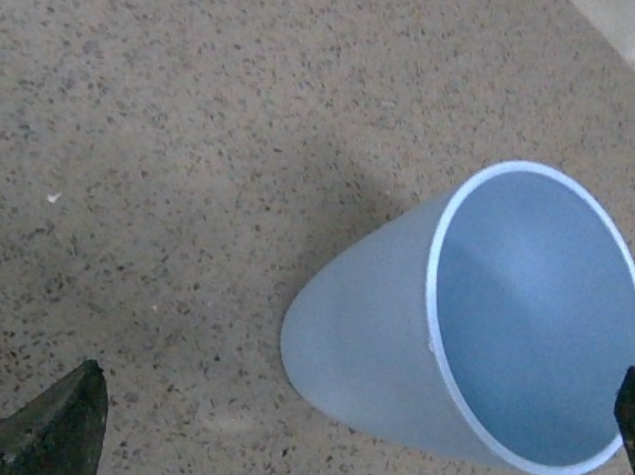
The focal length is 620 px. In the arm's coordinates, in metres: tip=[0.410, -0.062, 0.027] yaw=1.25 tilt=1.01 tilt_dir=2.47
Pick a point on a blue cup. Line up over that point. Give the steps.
Blue cup: pixel (528, 357)
Spot straight below the gripper: (145, 454)
Offset right in the picture: about 0.095 m
Offset up in the picture: about 0.029 m
Picture right, in the arm's axes = (cos(yaw), sin(yaw)) = (cos(1.25), sin(1.25)) = (0.315, 0.949)
Picture up, in the arm's axes = (-sin(yaw), cos(yaw)) = (-0.949, 0.315)
Move = offset right * picture right + offset up * picture up = 0.095 * (0.315, 0.949) + 0.029 * (-0.949, 0.315) = (0.002, 0.099) m
Target = tip + move = (0.410, -0.062) + (0.002, 0.099) = (0.412, 0.037) m
Length of the move = sqrt(0.002^2 + 0.099^2) = 0.099 m
Lined up already (within 0.02 m)? 0.099 >= 0.02, so no
